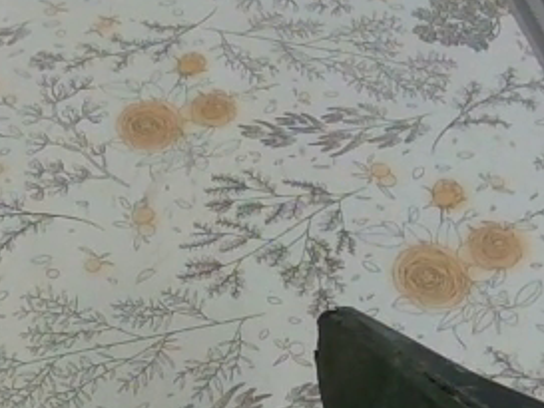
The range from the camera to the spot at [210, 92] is 54.2 cm.
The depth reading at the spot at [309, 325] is 46.0 cm.
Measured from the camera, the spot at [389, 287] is 47.8 cm away.
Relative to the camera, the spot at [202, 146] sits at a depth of 51.7 cm.
